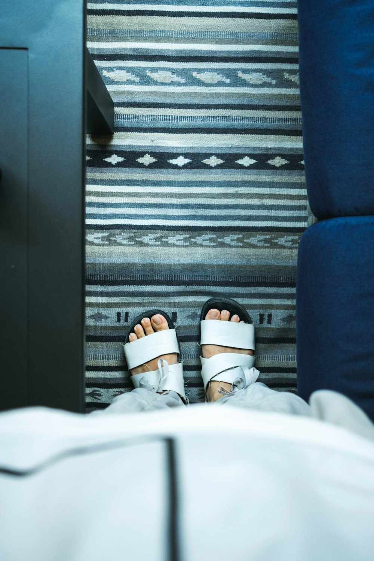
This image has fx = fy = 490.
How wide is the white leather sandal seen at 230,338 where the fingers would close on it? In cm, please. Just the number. 10.7
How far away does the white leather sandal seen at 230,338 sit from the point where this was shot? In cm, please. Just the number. 95.2
